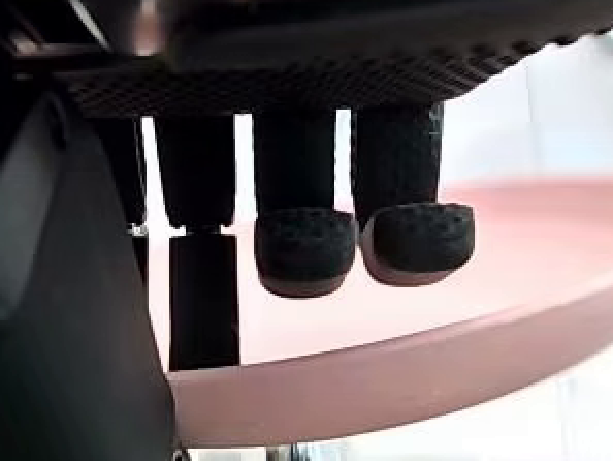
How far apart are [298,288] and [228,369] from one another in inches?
1.34

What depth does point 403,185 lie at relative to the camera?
0.116 m

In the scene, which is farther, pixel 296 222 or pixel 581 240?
pixel 581 240

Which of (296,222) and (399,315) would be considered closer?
(296,222)

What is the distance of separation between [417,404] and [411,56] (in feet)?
0.168

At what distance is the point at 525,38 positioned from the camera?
65 mm

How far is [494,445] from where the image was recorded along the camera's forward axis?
432 millimetres

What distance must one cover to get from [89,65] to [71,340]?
0.029 meters

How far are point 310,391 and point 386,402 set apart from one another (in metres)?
0.012

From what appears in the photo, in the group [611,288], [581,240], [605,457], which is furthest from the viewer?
[605,457]

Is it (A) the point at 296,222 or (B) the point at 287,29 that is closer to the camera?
(B) the point at 287,29

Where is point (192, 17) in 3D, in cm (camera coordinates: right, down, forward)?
(-1.0, -1.9, 5.8)

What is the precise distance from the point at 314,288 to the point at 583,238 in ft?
0.363

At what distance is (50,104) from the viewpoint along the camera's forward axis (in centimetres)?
6.1

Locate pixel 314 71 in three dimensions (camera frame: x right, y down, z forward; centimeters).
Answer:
(0.1, -1.9, 7.7)

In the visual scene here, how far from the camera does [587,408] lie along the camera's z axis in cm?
41.3

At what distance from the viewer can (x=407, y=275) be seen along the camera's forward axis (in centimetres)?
11.9

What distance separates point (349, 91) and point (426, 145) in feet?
0.102

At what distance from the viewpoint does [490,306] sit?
0.608 ft

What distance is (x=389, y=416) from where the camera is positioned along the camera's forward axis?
0.311 feet

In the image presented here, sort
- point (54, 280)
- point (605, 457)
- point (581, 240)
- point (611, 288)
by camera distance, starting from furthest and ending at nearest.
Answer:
point (605, 457) → point (581, 240) → point (611, 288) → point (54, 280)

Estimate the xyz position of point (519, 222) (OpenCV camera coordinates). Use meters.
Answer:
(0.068, -0.002, 0.211)

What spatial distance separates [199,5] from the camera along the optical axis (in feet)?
0.187
